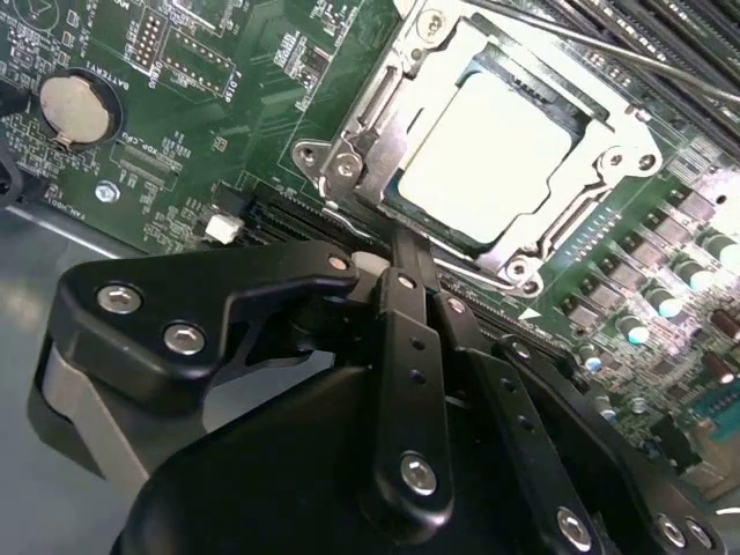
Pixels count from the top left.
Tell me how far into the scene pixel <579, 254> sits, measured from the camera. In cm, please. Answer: Somewhere near 17 centimetres.
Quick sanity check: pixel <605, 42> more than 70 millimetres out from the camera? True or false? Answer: True
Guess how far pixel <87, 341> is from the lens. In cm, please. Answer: The depth is 7 centimetres.
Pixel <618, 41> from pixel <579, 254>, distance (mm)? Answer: Roughly 70 millimetres.
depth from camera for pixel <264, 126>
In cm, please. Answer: Maybe 15 centimetres.
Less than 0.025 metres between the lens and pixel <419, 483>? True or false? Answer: False
